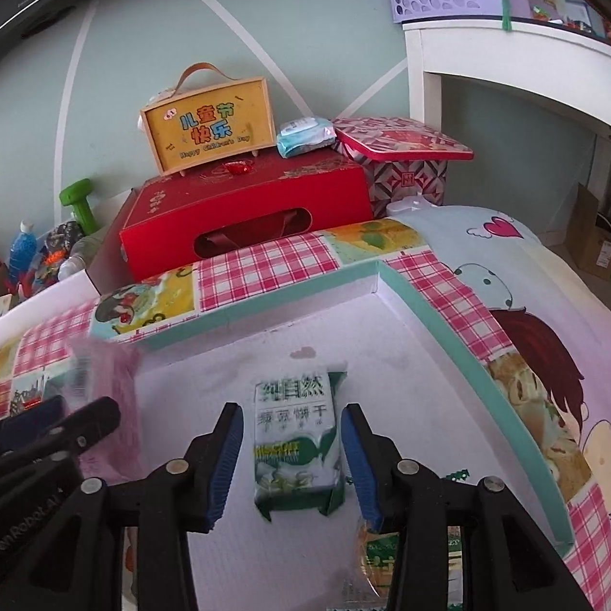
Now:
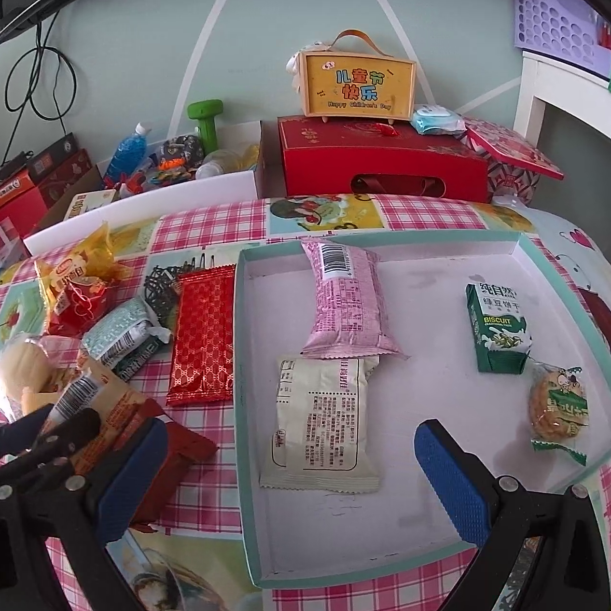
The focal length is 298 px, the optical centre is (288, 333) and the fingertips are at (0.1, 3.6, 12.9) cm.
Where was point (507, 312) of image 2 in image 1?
[297, 429]
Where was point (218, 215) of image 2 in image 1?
[58, 328]
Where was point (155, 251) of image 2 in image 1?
[16, 374]
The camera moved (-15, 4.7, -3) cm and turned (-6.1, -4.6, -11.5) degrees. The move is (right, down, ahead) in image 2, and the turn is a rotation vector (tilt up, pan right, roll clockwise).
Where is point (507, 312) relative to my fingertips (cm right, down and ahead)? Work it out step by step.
Same point in image 1: (297, 429)
Lens distortion: too large to triangulate
Depth ≈ 17.6 cm
Right of the camera ≈ 16.1 cm
Down from the camera ≈ -1.6 cm
Offset = (right, down, depth) - fingertips = (16.1, -1.6, 17.6) - (0.1, 3.6, 12.9) = (16.0, -5.2, 4.7) cm
Is that point where the fingertips would close? no
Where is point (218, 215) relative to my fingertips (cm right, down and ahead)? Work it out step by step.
Same point in image 1: (58, 328)
Lens distortion: too large to triangulate
Depth ≈ 30.6 cm
Right of the camera ≈ -7.8 cm
Down from the camera ≈ -13.0 cm
Offset = (right, down, depth) - fingertips = (-7.8, -13.0, 30.6) - (0.1, 3.6, 12.9) = (-7.9, -16.6, 17.7) cm
Is that point where the fingertips would close? no
